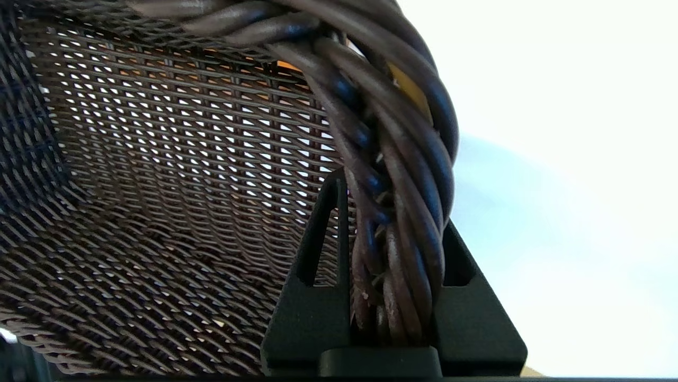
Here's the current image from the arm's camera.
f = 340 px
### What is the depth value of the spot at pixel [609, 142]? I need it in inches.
10.3

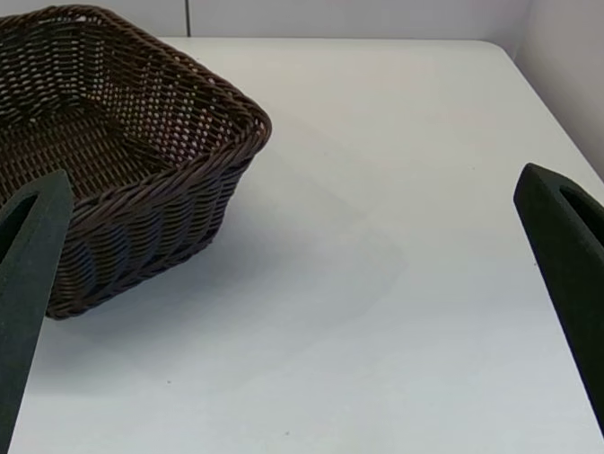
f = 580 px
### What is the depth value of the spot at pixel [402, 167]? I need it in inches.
20.4

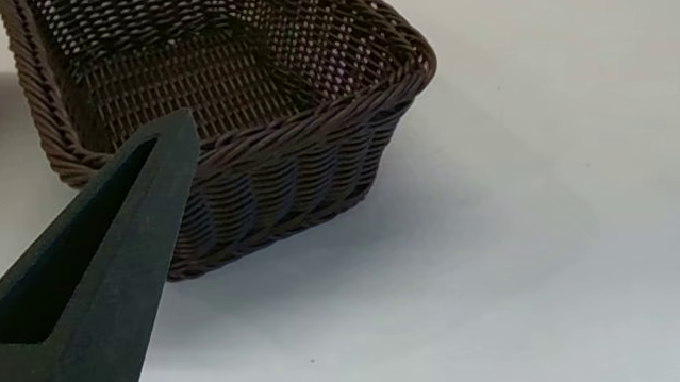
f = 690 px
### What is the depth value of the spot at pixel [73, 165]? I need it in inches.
12.7

